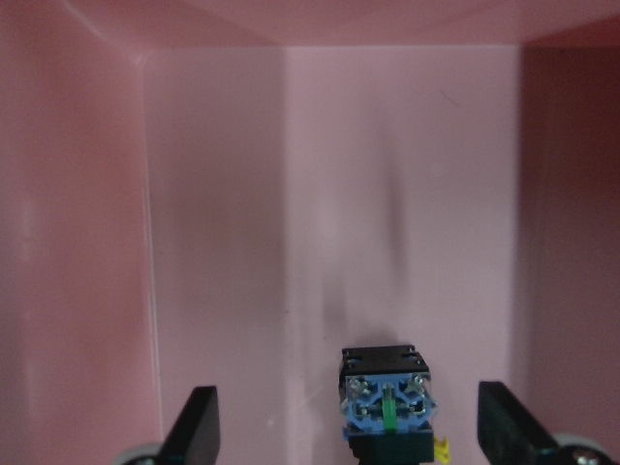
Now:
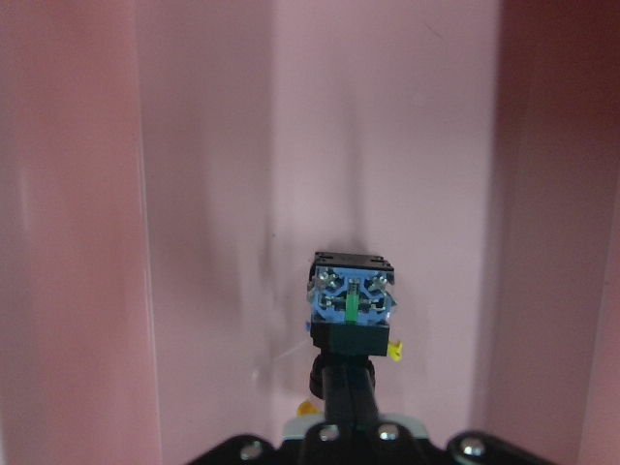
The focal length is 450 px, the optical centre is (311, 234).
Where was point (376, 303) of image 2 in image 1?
[415, 406]
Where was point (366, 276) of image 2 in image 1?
[400, 380]
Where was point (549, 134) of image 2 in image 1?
[577, 196]
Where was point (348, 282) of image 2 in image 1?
[382, 388]
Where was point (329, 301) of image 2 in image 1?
[365, 410]
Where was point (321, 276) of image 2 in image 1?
[352, 384]
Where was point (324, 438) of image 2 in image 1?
on the gripper
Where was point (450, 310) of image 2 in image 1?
hidden
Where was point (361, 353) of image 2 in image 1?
[406, 461]
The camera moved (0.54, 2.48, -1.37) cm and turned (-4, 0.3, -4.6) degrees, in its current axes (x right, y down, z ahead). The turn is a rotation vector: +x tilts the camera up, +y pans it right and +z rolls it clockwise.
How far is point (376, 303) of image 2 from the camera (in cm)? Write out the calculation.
In image 1: (415, 406)
Lens distortion: small
Corrected for the turn = (415, 406) rotated by (4, -0.3, 4.6) degrees = (398, 378)
Disparity in y = 378 - 303 = 75 px
Pixels from centre = 378 - 234 = 144 px
Depth = (focal length · move down - pixels from centre · move ahead) / disparity = (450 · 2.48 - 144 · (-1.37)) / 75 = (1116 - (-197.28)) / 75 = 1313.28 / 75 = 17.5 cm
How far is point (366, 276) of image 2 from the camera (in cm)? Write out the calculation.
In image 1: (400, 380)
Lens distortion: small
Corrected for the turn = (400, 380) rotated by (4, -0.3, 4.6) degrees = (385, 352)
Disparity in y = 352 - 276 = 76 px
Pixels from centre = 352 - 234 = 118 px
Depth = (focal length · move down - pixels from centre · move ahead) / disparity = (450 · 2.48 - 118 · (-1.37)) / 76 = (1116 - (-161.66)) / 76 = 1277.66 / 76 = 16.8 cm
